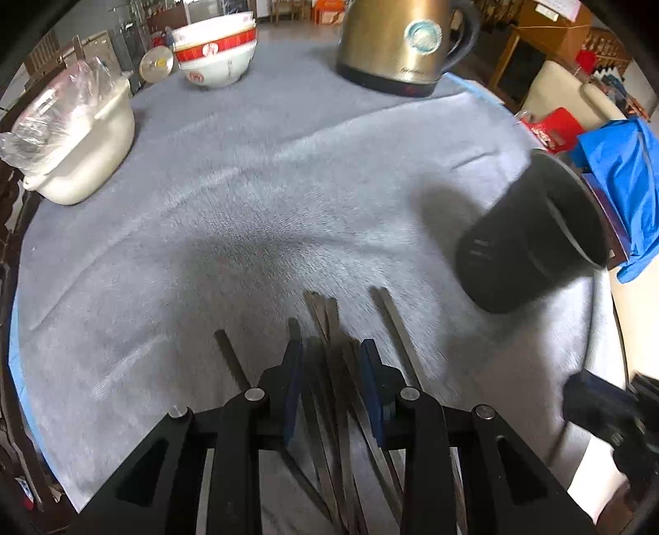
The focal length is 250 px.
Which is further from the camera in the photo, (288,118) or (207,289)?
(288,118)

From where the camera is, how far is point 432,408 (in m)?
0.07

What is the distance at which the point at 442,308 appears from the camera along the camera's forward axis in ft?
0.55

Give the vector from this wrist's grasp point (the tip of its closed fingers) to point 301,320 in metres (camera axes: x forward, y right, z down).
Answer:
(0.028, -0.017, -0.011)

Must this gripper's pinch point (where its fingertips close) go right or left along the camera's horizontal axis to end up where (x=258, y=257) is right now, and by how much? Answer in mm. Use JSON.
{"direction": "left", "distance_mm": 49}

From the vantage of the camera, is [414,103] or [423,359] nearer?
[423,359]

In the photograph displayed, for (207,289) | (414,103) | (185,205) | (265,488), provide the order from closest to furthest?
(265,488) → (207,289) → (185,205) → (414,103)

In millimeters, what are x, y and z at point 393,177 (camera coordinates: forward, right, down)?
(207, 57, -94)

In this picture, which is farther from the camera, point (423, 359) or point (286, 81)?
point (286, 81)

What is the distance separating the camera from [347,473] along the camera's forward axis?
122mm

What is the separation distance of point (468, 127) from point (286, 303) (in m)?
0.32

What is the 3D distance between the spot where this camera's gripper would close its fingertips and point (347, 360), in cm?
2.6

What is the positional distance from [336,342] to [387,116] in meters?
0.26

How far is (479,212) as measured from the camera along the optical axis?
20.2 cm

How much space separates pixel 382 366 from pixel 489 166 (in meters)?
0.28

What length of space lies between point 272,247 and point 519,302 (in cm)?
18.4

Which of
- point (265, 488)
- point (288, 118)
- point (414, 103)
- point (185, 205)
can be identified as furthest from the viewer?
point (414, 103)

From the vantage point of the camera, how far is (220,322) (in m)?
0.15

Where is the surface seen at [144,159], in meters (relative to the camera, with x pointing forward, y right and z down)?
(0.207, -0.211, -0.141)

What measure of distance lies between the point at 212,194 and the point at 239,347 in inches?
5.10

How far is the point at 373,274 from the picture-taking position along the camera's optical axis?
0.566 ft

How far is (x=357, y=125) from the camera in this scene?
23.1cm

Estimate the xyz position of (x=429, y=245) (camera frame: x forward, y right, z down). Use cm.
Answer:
(18.5, 7.8, -2.9)

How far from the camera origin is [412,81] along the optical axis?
24.0 centimetres

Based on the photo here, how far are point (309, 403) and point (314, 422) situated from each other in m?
0.01

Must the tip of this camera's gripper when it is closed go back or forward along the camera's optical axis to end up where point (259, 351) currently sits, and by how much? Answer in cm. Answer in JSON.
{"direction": "forward", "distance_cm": 2.0}

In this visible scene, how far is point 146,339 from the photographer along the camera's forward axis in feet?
0.48
